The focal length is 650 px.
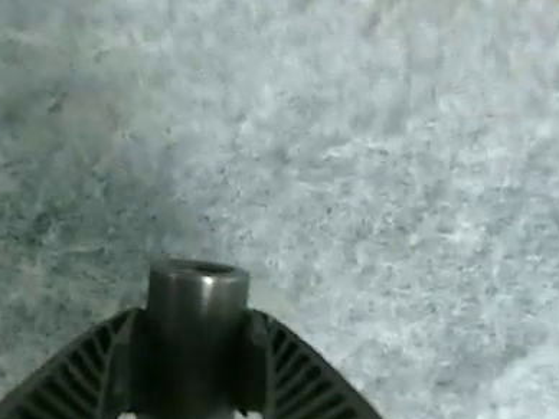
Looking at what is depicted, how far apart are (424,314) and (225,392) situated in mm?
73

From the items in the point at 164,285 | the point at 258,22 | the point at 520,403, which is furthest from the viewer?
the point at 258,22

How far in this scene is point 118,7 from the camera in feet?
0.627

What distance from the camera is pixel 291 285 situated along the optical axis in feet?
0.574

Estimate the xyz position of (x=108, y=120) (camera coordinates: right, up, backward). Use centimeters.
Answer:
(-4.9, 2.6, -18.4)

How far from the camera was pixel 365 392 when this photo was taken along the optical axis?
17.0 cm

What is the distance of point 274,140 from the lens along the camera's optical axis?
183mm

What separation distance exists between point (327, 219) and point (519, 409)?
0.067 m

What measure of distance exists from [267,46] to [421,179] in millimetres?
58

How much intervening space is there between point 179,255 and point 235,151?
33 millimetres

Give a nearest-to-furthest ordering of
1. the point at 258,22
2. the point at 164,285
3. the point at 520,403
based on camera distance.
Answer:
the point at 164,285
the point at 520,403
the point at 258,22

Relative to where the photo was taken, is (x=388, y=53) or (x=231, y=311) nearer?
(x=231, y=311)

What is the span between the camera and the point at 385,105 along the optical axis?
0.605 feet

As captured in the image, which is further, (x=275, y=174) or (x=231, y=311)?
(x=275, y=174)

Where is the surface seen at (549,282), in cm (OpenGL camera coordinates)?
(6.9, -1.9, -17.4)

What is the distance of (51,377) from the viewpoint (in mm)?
98

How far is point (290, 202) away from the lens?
0.179m

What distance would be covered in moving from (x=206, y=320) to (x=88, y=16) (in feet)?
0.386

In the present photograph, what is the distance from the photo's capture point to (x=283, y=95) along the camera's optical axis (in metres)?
0.185

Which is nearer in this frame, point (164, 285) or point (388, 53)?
point (164, 285)

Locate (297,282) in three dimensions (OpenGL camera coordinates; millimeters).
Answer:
(5, -20, -175)

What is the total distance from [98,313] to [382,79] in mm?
102

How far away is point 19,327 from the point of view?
17.4 cm
